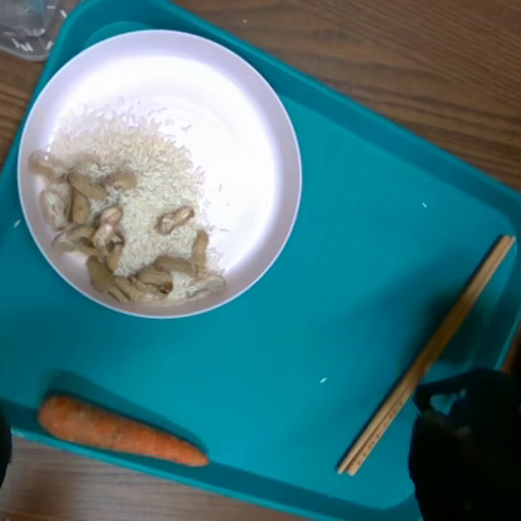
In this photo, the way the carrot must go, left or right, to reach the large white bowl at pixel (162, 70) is right.
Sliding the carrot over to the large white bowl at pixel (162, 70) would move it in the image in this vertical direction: up.
